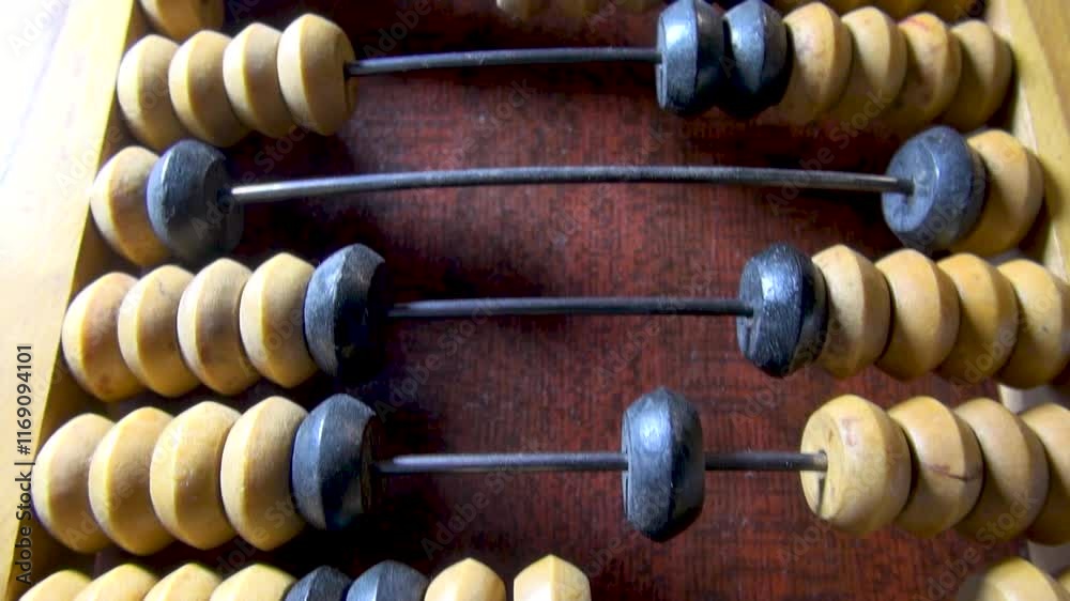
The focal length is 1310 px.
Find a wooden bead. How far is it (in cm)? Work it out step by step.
Pixel: (262, 474)
Endpoints: (258, 548), (266, 399)
Apparent span = sqrt((266 - 258)**2 + (548 - 399)**2) = 149 px
Real span ~ 2.5 cm
Distance from the camera = focal length * real span / apparent span = 1310 * 2.5 / 149 = 22.0 cm
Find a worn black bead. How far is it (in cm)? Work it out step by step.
Pixel: (662, 464)
Endpoints: (662, 388), (662, 541)
Apparent span = 541 - 388 = 153 px
Real span ~ 2.5 cm
Distance from the camera = focal length * real span / apparent span = 1310 * 2.5 / 153 = 21.4 cm
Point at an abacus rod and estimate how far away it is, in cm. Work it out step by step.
Pixel: (571, 175)
Endpoints: (234, 186), (908, 181)
Apparent span = sqrt((908 - 234)**2 + (186 - 181)**2) = 674 px
Real span ~ 12.6 cm
Distance from the camera = focal length * real span / apparent span = 1310 * 12.6 / 674 = 24.5 cm
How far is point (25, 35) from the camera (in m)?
0.27
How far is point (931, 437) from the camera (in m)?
0.22
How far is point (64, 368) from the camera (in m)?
0.24
